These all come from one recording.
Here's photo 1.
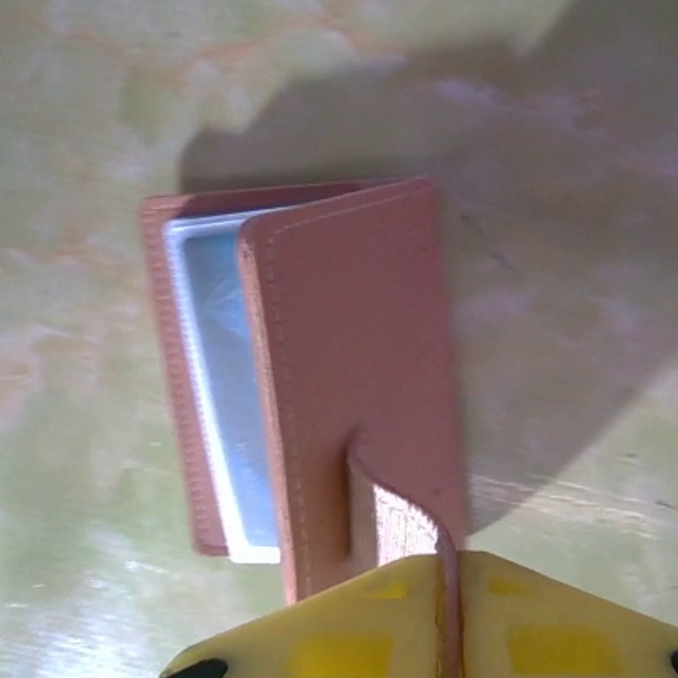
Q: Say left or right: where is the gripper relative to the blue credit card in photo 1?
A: Right
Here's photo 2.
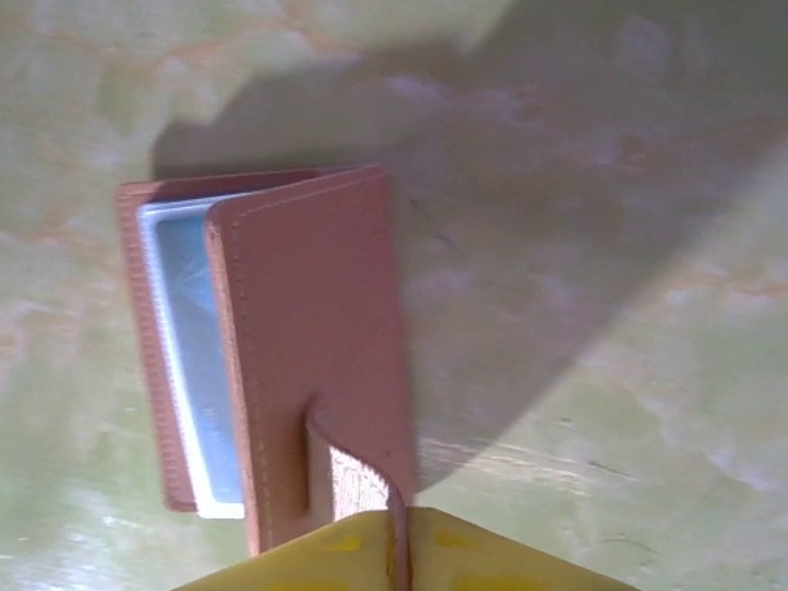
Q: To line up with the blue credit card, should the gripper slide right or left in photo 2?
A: Left
